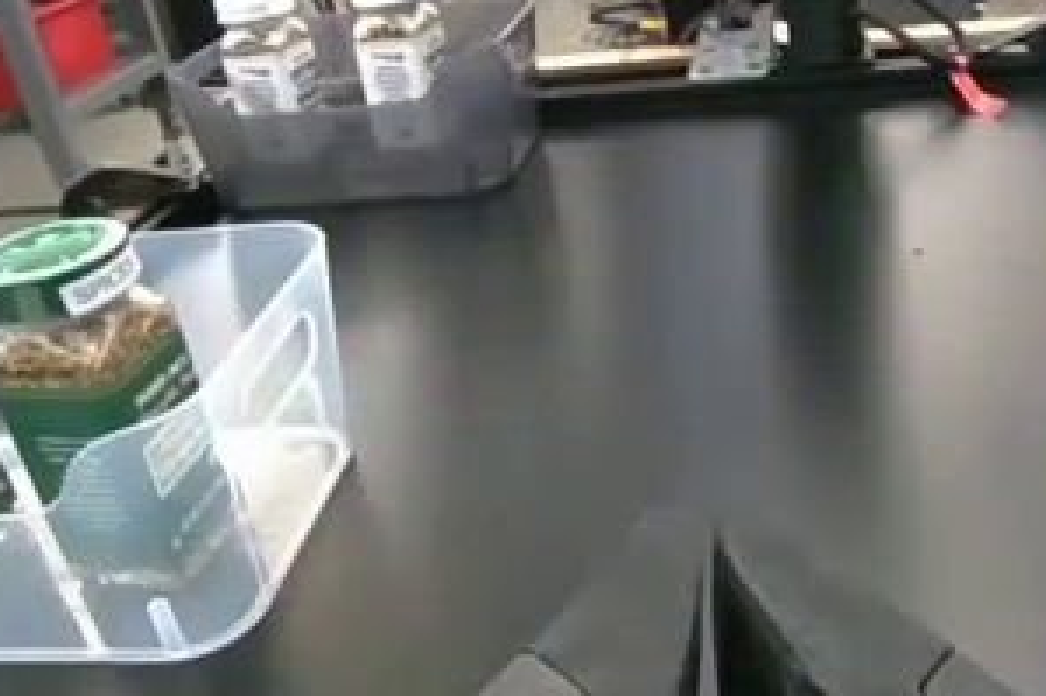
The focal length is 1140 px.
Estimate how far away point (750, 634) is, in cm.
8.5
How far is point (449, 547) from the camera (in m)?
0.362
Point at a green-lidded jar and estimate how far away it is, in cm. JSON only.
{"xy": [89, 365], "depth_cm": 31.3}
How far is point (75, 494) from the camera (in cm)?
29.2
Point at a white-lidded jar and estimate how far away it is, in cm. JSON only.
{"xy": [267, 54], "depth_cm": 66.6}
